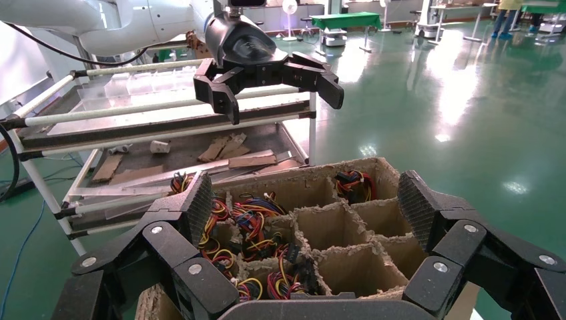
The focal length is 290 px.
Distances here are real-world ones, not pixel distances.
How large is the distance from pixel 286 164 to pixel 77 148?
87.6cm

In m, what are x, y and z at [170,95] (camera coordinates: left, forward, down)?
(0.523, 1.327, -0.309)

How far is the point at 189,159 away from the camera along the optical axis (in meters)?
1.58

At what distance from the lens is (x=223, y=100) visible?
0.968 feet

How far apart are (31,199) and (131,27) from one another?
2150 millimetres

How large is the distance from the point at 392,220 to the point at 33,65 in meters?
4.39

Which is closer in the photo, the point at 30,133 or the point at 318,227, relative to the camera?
the point at 318,227

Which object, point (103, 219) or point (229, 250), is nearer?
point (229, 250)

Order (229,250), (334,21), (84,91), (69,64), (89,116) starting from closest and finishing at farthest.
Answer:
(229,250)
(89,116)
(84,91)
(69,64)
(334,21)

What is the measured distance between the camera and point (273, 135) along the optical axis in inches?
69.80

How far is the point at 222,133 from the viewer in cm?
182.0

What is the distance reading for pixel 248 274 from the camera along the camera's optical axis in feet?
1.26

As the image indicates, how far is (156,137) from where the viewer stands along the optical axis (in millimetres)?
1072

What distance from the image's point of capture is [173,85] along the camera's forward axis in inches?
54.51

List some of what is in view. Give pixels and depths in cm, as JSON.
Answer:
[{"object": "metal rack", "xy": [133, 123], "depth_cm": 106.3}]

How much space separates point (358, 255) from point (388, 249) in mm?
47

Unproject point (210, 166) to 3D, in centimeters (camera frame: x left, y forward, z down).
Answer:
(38.2, 149.4, 1.7)

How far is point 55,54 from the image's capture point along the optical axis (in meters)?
1.93
